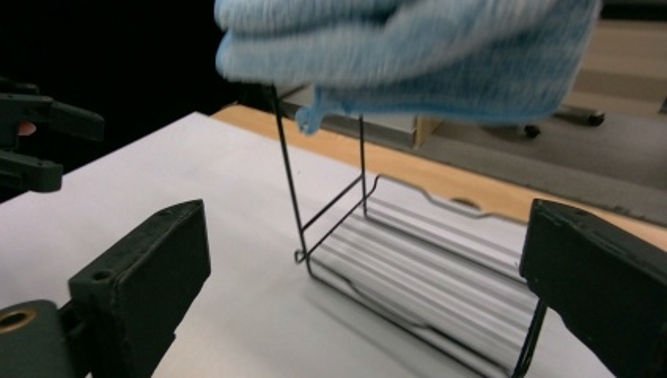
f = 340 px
Q: Compared with the surface at column 247, row 66, is the rack located at column 417, row 252 closer to the camera? Return a boolean.
A: False
Q: please estimate depth for the surface at column 93, row 211
Reply in plain English.
A: Estimated at 47.1 cm.
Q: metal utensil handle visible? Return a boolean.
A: False
Q: i need the depth for the surface at column 565, row 237
Reply in plain English.
A: Close to 7.7 cm.
